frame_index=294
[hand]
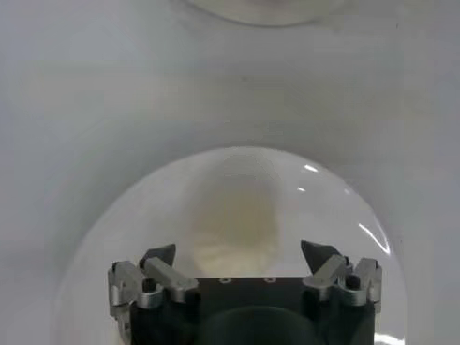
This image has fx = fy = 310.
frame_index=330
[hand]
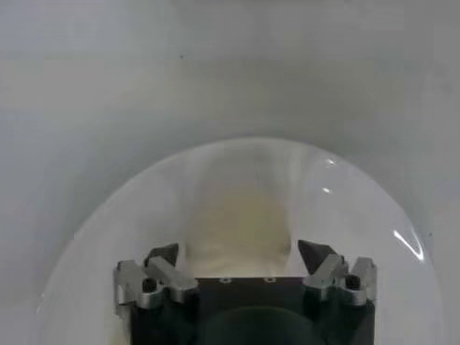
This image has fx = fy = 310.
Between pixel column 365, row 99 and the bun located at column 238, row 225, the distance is 0.159 metres.
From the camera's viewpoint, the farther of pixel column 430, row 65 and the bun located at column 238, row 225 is pixel column 430, row 65.
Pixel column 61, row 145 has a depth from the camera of 0.226 metres.
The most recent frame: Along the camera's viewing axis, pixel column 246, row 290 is 0.153 metres out.
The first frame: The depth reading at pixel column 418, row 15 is 0.337 metres.
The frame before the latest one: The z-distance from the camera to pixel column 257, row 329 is 0.125 metres.
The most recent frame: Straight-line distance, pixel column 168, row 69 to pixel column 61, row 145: 0.099 metres.
